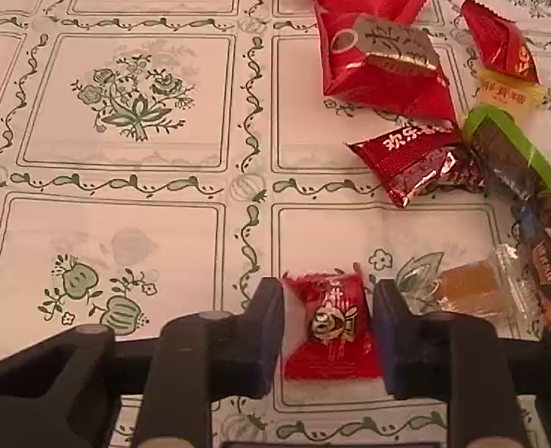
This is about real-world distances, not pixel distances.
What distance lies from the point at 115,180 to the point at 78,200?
1.6 cm

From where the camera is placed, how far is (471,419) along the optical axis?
0.069 metres

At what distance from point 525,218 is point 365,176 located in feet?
0.206

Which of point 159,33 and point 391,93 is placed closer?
point 391,93

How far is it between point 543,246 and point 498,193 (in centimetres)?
3.0

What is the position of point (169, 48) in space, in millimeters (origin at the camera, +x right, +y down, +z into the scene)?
(-49, -78, 243)

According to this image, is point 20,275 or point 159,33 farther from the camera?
point 159,33

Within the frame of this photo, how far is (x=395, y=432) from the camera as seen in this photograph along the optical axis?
0.169m

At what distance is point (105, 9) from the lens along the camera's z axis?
0.255 meters

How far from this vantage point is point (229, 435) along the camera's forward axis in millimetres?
168

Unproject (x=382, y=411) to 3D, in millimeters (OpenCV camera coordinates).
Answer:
(33, 61, 172)

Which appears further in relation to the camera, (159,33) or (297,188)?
(159,33)

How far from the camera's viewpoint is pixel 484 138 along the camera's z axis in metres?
0.196

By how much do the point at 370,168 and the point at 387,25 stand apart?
6.0 centimetres

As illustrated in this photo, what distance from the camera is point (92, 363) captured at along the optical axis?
0.281 feet

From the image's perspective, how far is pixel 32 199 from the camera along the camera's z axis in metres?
0.204

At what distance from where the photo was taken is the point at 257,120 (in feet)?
0.741
